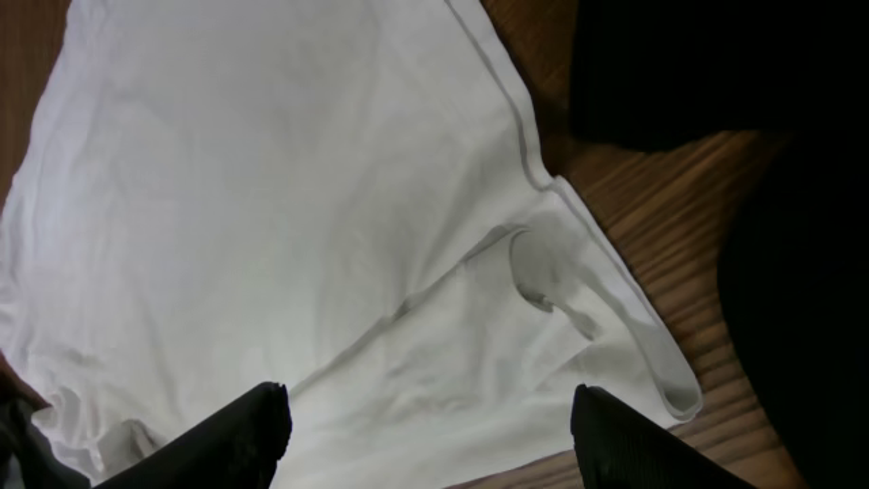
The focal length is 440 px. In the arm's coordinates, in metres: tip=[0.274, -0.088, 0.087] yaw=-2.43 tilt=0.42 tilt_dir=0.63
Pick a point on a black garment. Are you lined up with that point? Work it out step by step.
Black garment: pixel (792, 264)
Spot straight below the gripper: (532, 243)
Error right in the image ≈ 0.083 m
Error up in the image ≈ 0.010 m (measured parallel to the ground, though from here the point appears below the landing spot)
Image right, in the arm's axes = (cos(yaw), sin(yaw)) = (cos(-2.43), sin(-2.43)) = (-0.757, -0.653)
Image up, in the arm's axes = (-sin(yaw), cos(yaw)) = (0.653, -0.757)
Move = error right · image right + error up · image up = 0.083 · (-0.757, -0.653) + 0.010 · (0.653, -0.757) = (-0.056, -0.062) m
New position = tip + move = (0.274, -0.088) + (-0.056, -0.062) = (0.218, -0.150) m
Distance to move = √((-0.056)² + (-0.062)²) = 0.084 m
Lined up (within 0.02 m)? 0.084 ≥ 0.02, so no
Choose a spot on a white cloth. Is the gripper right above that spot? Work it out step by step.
White cloth: pixel (285, 189)
Spot straight below the gripper: (532, 243)
Error right in the image ≈ -0.127 m
Error up in the image ≈ 0.007 m
Image right, in the arm's axes = (cos(yaw), sin(yaw)) = (cos(-2.43), sin(-2.43)) = (-0.757, -0.653)
Image up, in the arm's axes = (-sin(yaw), cos(yaw)) = (0.653, -0.757)
Move = error right · image right + error up · image up = -0.127 · (-0.757, -0.653) + 0.007 · (0.653, -0.757) = (0.101, 0.078) m
New position = tip + move = (0.274, -0.088) + (0.101, 0.078) = (0.375, -0.010) m
Distance to move = √(0.101² + 0.078²) = 0.128 m
Lined up (within 0.02 m)? 0.128 ≥ 0.02, so no
